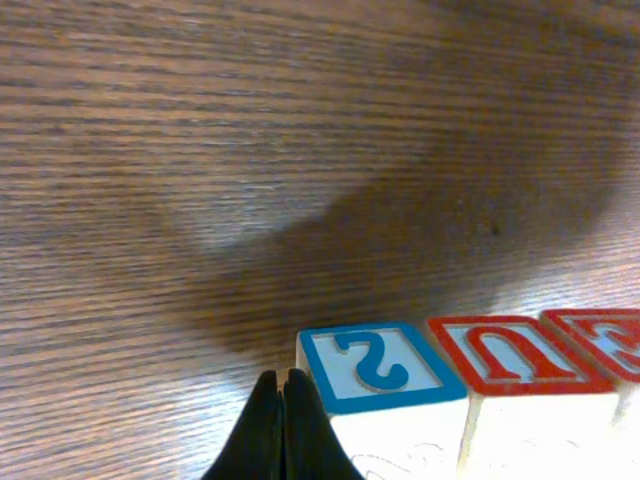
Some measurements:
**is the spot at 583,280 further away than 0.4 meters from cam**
Nope

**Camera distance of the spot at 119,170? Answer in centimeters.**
The spot at 119,170 sits about 8 centimeters away.

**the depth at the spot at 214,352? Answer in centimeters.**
10 centimeters or so.

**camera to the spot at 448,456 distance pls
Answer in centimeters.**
Somewhere near 9 centimeters.

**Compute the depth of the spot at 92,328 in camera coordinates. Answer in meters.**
I'd estimate 0.08 meters.

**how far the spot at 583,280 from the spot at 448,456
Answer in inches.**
Roughly 4 inches in a straight line.

